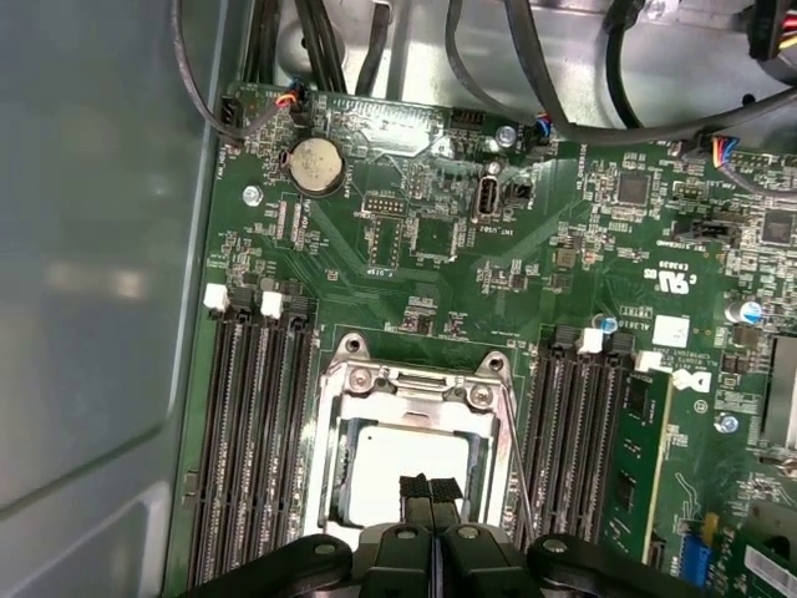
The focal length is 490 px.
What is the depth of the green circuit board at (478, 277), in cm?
19.2
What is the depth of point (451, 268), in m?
0.192
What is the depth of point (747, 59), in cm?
20.3
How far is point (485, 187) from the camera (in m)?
0.180
